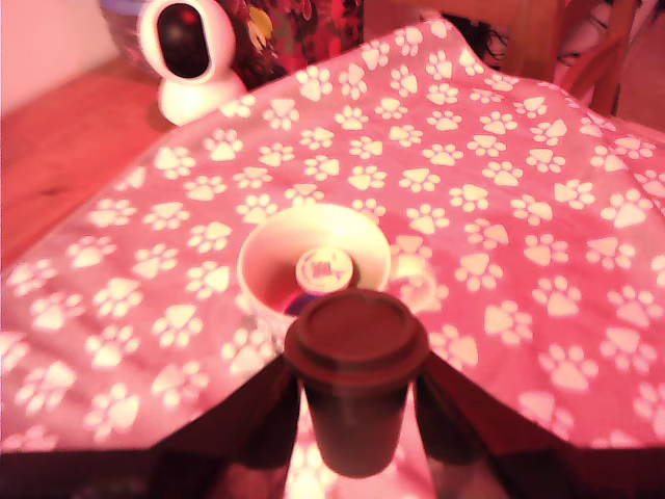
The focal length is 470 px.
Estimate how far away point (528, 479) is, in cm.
6.0
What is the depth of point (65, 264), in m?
0.351
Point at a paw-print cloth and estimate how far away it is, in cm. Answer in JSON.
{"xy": [530, 200], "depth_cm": 38.5}
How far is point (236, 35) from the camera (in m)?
0.462
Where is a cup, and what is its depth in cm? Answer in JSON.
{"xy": [356, 347], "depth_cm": 10.1}
